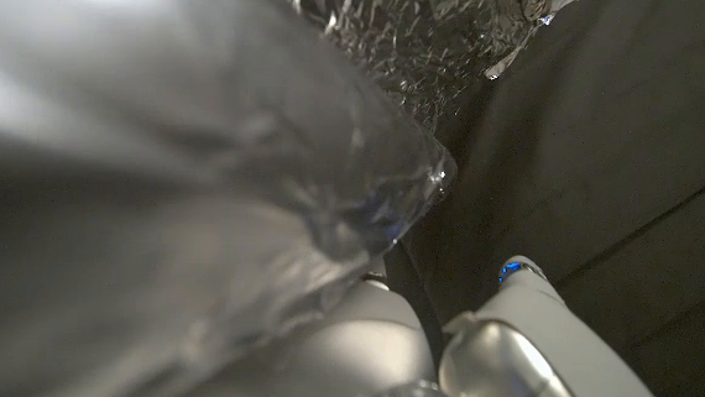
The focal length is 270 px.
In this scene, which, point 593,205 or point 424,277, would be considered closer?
point 593,205

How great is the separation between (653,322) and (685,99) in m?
0.328

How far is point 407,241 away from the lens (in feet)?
1.839

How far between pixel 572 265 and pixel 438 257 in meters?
0.194

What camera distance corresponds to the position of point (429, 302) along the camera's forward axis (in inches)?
18.48

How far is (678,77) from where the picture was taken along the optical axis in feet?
1.387

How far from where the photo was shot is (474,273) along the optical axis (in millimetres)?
444

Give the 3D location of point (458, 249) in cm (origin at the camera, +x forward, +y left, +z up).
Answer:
(48.3, -18.8, -8.3)

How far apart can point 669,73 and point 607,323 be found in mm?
402

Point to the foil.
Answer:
[416,29]

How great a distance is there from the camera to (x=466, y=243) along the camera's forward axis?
47.9 centimetres

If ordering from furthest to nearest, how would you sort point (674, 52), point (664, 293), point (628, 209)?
1. point (674, 52)
2. point (628, 209)
3. point (664, 293)

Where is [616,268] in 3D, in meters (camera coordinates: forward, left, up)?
(0.342, -0.337, -0.083)

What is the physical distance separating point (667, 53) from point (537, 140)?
9.16 inches

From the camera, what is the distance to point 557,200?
1.399 ft

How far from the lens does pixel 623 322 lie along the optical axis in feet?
1.028

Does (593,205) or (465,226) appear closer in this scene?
(593,205)

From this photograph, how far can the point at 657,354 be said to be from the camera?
0.286 metres
